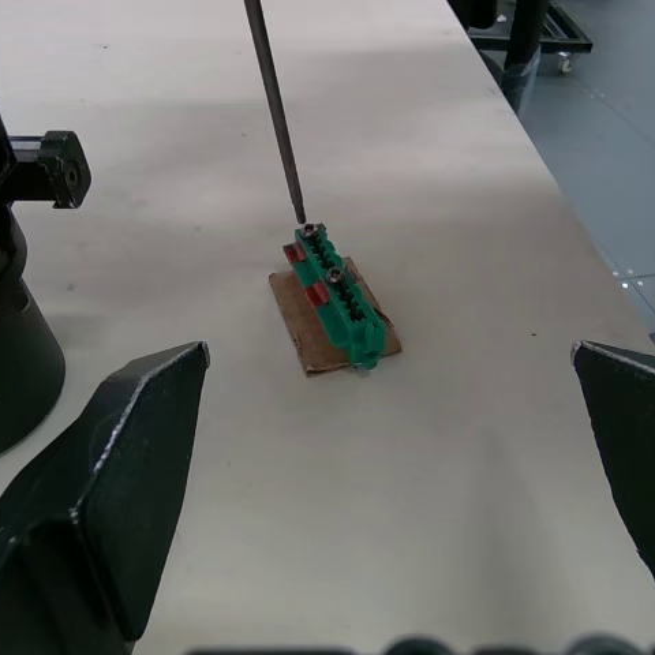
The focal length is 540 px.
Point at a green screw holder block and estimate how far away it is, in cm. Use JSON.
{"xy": [355, 328], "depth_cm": 13.9}
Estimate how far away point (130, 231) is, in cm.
18.4
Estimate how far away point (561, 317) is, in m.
0.162
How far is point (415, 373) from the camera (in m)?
0.148
